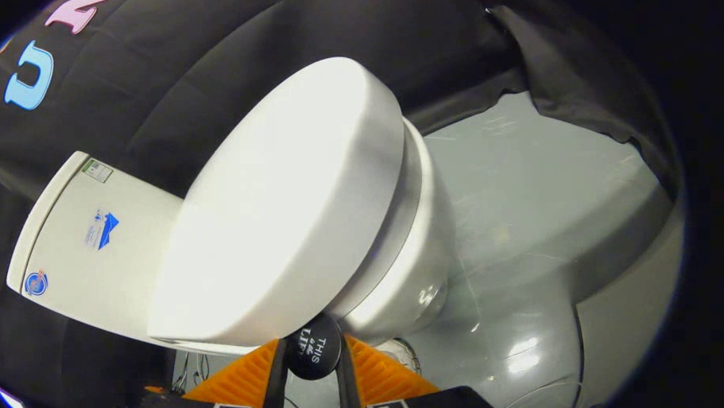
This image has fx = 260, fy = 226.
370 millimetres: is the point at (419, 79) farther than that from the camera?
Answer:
yep
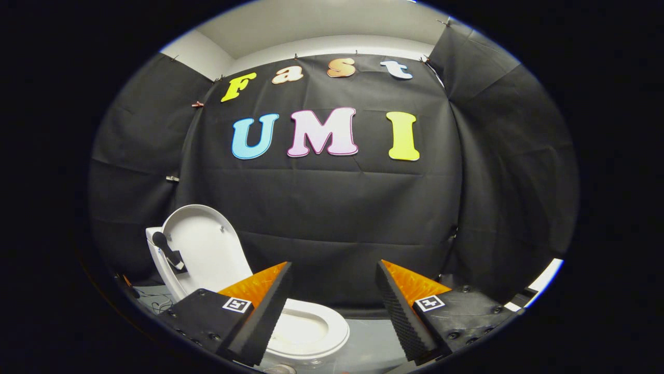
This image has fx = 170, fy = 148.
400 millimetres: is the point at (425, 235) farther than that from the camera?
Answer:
yep
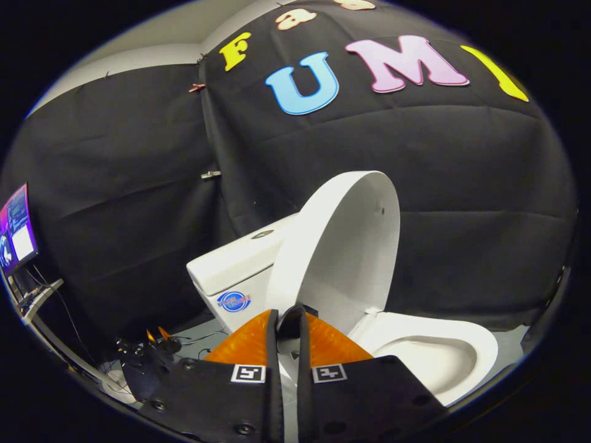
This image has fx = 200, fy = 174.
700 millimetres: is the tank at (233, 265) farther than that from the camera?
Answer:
nope
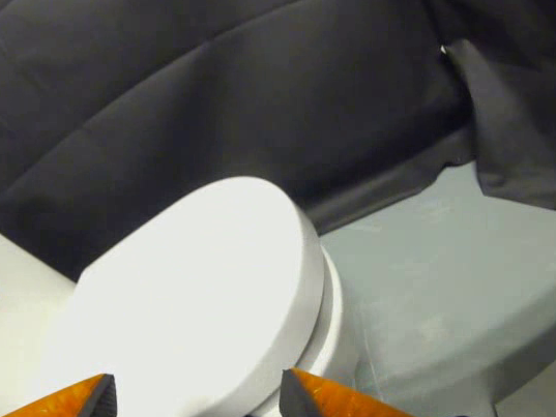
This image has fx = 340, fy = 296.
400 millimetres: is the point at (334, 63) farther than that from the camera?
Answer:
yep
